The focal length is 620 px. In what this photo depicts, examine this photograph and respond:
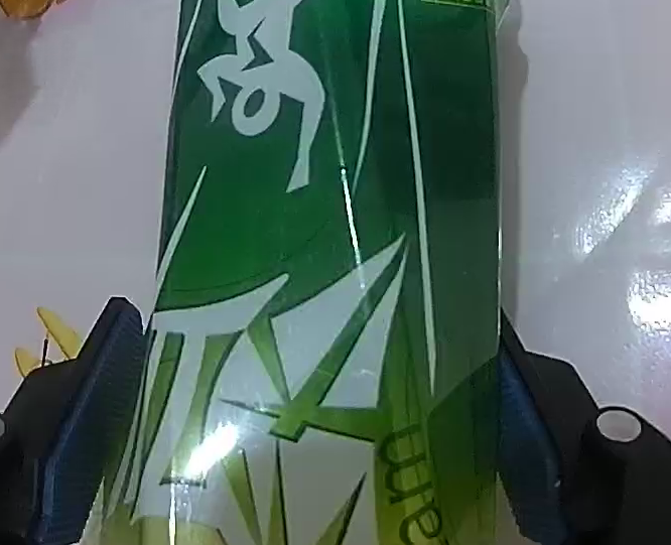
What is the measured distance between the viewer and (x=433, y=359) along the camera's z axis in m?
0.08

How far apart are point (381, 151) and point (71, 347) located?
13.5 centimetres

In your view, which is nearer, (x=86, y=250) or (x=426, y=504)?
(x=426, y=504)

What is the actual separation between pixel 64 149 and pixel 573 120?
0.17 metres

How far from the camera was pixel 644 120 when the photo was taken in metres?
0.12

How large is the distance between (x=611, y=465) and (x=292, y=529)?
4.0cm

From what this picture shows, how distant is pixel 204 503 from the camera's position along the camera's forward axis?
0.07m

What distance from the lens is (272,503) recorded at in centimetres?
7.2

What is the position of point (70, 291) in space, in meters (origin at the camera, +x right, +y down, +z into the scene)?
(-0.082, 0.008, 0.182)

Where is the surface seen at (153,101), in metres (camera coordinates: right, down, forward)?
(-0.059, -0.055, 0.189)

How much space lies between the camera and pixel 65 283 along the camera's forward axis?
0.601ft

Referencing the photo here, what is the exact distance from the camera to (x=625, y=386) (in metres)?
0.11

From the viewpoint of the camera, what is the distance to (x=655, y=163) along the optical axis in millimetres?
119

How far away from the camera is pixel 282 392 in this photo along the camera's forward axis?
0.246ft

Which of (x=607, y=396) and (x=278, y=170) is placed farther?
(x=607, y=396)

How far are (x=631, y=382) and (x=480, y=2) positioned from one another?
7.7cm

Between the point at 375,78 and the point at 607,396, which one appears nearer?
the point at 375,78
